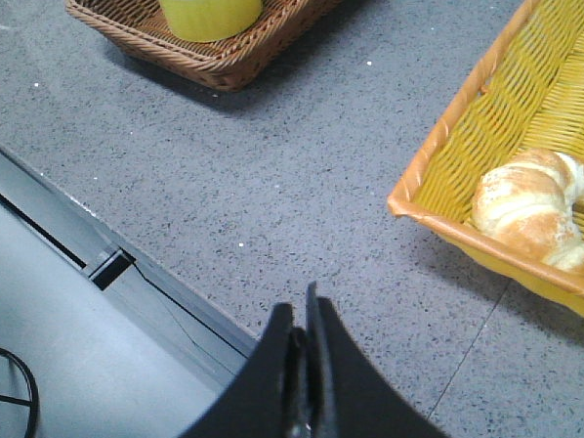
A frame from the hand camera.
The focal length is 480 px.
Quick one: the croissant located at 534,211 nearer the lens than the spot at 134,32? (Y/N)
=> Y
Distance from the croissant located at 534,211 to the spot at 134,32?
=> around 0.379 meters
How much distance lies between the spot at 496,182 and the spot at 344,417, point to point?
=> around 0.270 meters
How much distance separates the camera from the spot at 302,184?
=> around 0.405 meters
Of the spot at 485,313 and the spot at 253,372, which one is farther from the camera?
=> the spot at 485,313
